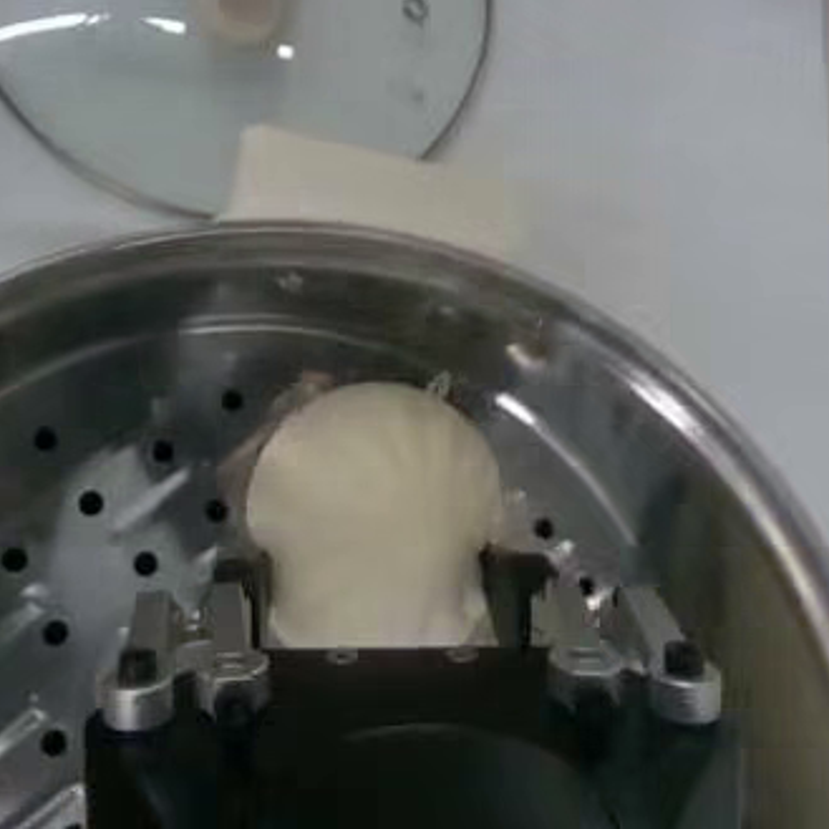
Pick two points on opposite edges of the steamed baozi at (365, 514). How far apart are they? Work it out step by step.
Real span: about 7.6 cm
Opposite edges: (245, 514), (507, 514)
Apparent span = 507 - 245 = 262 px
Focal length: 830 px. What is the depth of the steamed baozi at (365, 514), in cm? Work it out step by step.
Depth = focal length * real span / apparent span = 830 * 7.6 / 262 = 24.1 cm
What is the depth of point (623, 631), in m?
0.17
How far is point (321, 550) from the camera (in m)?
0.23
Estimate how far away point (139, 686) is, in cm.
14.7
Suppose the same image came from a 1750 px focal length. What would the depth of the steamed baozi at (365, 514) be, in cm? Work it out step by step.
Depth = focal length * real span / apparent span = 1750 * 7.6 / 262 = 50.8 cm
